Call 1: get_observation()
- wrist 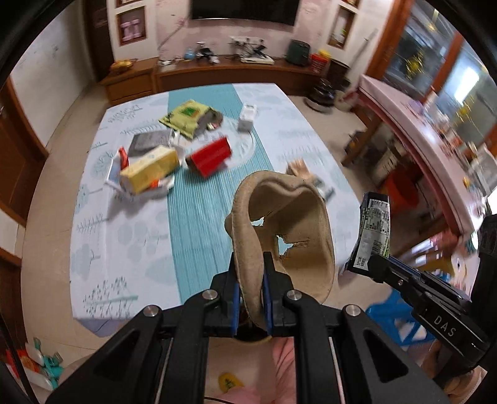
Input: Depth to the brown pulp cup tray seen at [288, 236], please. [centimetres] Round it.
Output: 16cm.
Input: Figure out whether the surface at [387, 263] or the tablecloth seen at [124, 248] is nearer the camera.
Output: The surface at [387, 263].
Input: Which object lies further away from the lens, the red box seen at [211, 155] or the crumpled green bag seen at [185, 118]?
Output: The crumpled green bag.
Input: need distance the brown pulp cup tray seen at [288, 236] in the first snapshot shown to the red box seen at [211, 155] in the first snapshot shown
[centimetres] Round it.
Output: 26cm.
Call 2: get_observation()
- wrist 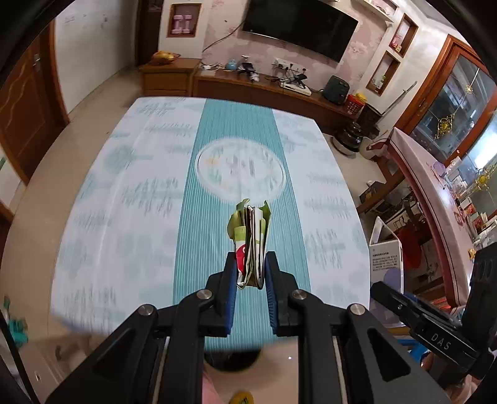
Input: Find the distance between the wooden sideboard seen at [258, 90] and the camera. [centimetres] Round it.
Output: 149cm.
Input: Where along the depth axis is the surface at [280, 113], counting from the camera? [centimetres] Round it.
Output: 60cm.
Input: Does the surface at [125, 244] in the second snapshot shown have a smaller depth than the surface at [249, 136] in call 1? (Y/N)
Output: Y.
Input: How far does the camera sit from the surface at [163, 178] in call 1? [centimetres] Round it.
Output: 34cm.
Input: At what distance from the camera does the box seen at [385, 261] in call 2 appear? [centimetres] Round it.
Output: 15cm.
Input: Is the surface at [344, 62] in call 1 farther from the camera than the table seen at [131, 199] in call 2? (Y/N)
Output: Y.
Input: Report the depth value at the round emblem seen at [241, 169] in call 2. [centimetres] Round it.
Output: 41cm.
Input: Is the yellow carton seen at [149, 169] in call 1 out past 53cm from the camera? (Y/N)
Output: N.
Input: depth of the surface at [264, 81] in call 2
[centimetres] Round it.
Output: 154cm.
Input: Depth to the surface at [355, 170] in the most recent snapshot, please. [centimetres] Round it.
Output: 174cm.
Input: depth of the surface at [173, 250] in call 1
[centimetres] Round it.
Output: 30cm.
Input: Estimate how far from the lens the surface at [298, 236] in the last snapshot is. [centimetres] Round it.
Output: 35cm.
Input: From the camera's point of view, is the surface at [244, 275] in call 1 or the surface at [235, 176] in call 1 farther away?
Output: The surface at [235, 176] in call 1.
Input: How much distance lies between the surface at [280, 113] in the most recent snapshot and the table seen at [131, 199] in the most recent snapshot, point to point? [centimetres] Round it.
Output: 54cm.
